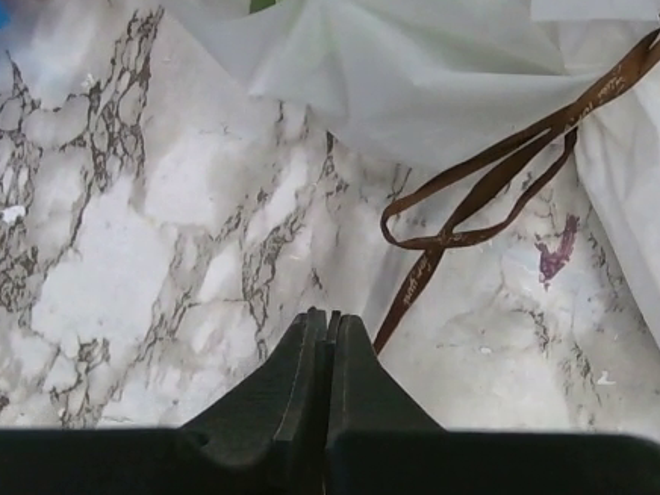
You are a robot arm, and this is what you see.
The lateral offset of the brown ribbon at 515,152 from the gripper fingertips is 0.057 metres to the right.
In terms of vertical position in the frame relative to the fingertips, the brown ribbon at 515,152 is further up.
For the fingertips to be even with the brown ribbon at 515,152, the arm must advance 0.065 metres.
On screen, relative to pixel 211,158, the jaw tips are lower.
